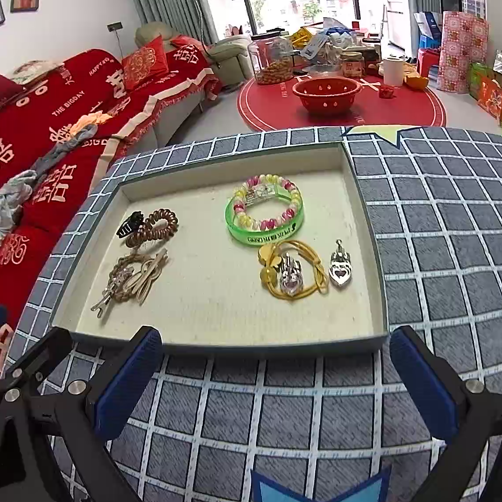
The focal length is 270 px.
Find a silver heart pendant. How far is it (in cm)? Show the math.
Pixel: (339, 269)
Endpoints: (340, 240), (340, 288)
Size in pixels = 288 − 240 = 48 px
True size ≈ 3.7 cm
Depth = focal length × true size / size in pixels = 270 × 3.7 / 48 = 20.8 cm
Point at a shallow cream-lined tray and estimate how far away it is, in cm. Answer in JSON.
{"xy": [209, 301], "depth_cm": 21.3}
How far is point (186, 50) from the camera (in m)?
1.54
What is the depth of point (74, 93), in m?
1.18
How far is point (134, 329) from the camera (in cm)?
20.8
